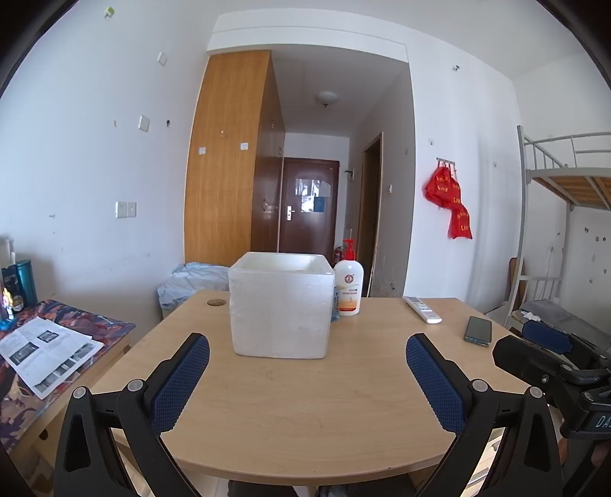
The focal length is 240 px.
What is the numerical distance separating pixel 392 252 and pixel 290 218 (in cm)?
253.0

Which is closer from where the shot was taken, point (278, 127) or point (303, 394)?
point (303, 394)

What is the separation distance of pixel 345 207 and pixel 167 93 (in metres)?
3.60

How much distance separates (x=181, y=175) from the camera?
157.8 centimetres

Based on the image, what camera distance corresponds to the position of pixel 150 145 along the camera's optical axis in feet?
3.57

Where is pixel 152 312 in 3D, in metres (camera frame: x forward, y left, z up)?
(1.328, 1.046, -0.312)

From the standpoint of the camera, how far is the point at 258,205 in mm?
2040

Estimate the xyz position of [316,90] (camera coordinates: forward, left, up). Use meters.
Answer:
(2.281, -0.118, 2.142)

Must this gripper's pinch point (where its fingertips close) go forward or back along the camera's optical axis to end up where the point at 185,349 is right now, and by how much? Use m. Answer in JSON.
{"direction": "back", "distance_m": 0.042}

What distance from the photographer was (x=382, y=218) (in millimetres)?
2418

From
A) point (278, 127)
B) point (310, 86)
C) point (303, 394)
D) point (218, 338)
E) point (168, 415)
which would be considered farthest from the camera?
point (278, 127)

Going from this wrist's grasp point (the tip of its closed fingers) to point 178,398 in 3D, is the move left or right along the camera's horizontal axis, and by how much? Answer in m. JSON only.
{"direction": "left", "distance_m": 0.051}

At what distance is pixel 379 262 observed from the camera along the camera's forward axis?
96.94 inches

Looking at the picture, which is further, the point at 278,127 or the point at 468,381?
the point at 278,127

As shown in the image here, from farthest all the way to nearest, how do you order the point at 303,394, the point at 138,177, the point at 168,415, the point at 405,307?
the point at 138,177
the point at 405,307
the point at 303,394
the point at 168,415

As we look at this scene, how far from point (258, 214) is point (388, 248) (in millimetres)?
1290

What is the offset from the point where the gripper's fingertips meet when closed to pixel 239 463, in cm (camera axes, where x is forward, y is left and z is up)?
(5.1, 7.4, -18.1)

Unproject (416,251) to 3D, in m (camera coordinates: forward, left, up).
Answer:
(1.775, -0.893, 0.120)

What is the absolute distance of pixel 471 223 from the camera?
1.74 meters

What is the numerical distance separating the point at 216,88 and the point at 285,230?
296.8 cm

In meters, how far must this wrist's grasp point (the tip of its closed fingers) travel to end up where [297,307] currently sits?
0.25

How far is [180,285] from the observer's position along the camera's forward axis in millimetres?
1429

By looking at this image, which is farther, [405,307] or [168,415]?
[405,307]

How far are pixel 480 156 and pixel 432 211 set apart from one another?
874mm

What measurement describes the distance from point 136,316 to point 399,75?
300.3 cm

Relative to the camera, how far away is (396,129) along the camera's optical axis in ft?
6.28

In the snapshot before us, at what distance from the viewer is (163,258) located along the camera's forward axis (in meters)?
1.46
